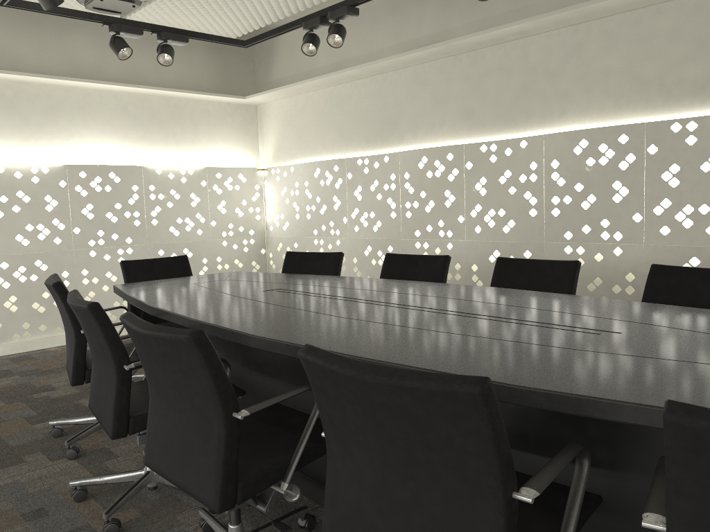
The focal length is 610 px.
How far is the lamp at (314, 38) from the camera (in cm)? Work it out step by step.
Opposite edges: (326, 15), (305, 55)
True size ≈ 25.5 cm
Size in the image = √((326 − 305)² + (55 − 15)²) = 45 px
Distance from the camera = focal length × true size ÷ size in the image = 610 × 25.5 ÷ 45 = 345.7 cm
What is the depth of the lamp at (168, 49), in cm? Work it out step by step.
Opposite edges: (167, 32), (167, 66)
True size ≈ 20.4 cm
Size in the image = 66 − 32 = 34 px
Distance from the camera = focal length × true size ÷ size in the image = 610 × 20.4 ÷ 34 = 366.0 cm
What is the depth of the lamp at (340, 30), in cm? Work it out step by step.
Opposite edges: (353, 5), (331, 47)
True size ≈ 25.2 cm
Size in the image = √((353 − 331)² + (47 − 5)²) = 47 px
Distance from the camera = focal length × true size ÷ size in the image = 610 × 25.2 ÷ 47 = 327.1 cm
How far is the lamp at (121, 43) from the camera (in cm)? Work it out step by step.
Opposite edges: (123, 24), (123, 60)
True size ≈ 20.2 cm
Size in the image = 60 − 24 = 36 px
Distance from the camera = focal length × true size ÷ size in the image = 610 × 20.2 ÷ 36 = 342.3 cm
